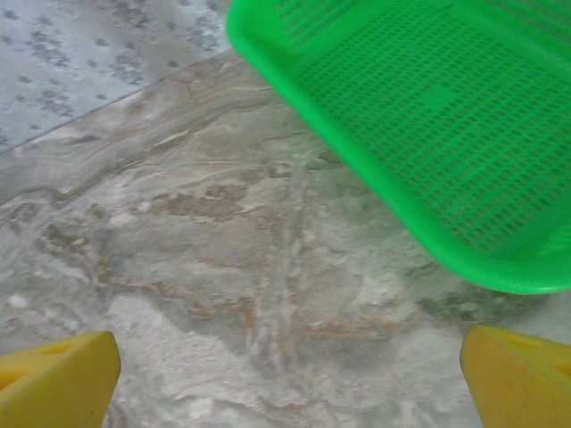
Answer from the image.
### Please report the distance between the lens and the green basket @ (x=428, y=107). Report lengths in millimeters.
338 mm.

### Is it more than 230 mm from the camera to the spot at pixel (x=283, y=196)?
Yes.

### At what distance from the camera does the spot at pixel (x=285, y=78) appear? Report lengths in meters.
0.283 m.

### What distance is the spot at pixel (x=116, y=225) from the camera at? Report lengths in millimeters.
406 mm.

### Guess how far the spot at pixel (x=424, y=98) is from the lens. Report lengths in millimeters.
343 mm.

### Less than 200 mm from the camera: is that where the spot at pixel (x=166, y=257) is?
No.

